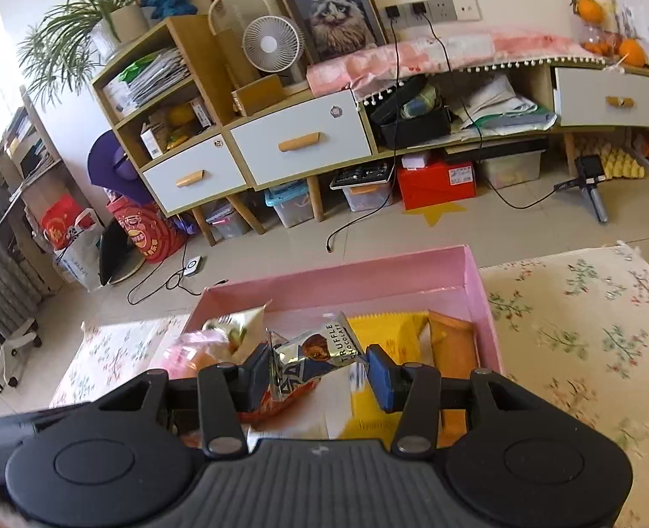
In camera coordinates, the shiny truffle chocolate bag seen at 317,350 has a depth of 5.3 in.
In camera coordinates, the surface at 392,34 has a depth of 31.6 in.
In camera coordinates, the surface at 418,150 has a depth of 31.9 in.
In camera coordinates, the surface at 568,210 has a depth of 27.3 in.
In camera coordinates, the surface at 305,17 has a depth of 31.3 in.
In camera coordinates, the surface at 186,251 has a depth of 48.3 in.
